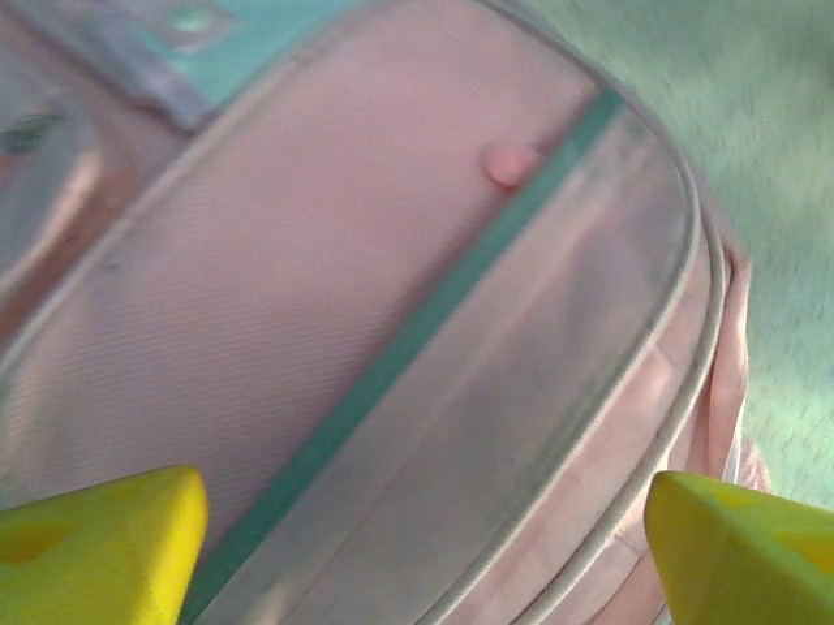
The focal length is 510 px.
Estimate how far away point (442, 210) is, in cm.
16.5
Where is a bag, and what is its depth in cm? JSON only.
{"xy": [415, 287], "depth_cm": 15.9}
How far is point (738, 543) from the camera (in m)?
0.067
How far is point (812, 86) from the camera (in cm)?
33.8
